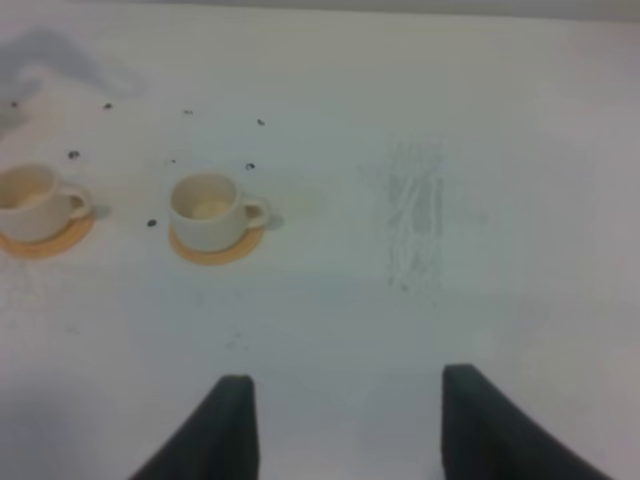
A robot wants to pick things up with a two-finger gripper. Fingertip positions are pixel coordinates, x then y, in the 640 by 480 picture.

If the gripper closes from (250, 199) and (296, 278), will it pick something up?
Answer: No

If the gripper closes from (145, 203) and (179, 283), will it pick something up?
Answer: No

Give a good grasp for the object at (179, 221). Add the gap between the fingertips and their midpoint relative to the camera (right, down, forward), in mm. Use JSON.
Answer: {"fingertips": [[162, 237], [280, 211]], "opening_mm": 90, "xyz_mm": [-72, -16, 458]}

